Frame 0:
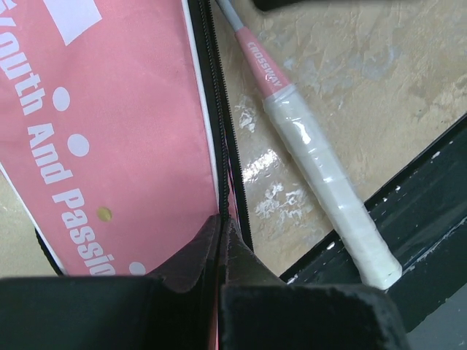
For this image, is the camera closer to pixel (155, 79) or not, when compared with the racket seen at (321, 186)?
yes
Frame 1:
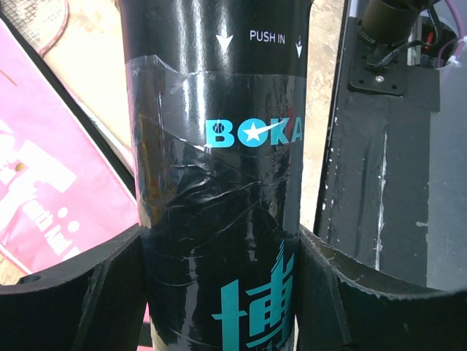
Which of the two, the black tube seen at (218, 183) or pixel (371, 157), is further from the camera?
pixel (371, 157)
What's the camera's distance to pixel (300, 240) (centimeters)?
11.2 cm
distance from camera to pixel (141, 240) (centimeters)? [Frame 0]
15.3 cm
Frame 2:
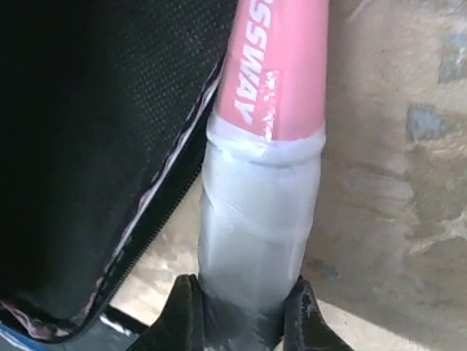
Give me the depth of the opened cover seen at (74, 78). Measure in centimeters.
14.5 cm
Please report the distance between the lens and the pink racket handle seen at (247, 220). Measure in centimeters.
10.7 cm
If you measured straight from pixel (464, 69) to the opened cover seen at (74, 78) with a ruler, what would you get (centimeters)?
10.0 cm
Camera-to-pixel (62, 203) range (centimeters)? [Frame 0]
15.3 cm
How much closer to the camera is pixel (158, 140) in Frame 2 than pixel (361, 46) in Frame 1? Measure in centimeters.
24.0 cm
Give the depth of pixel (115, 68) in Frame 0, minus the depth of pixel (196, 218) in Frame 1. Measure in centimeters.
5.2 cm
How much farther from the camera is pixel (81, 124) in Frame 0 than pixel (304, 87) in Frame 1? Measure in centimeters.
5.1 cm
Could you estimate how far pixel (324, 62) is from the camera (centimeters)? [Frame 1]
39.0 cm
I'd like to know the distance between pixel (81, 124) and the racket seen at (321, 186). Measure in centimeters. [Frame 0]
15.4 cm
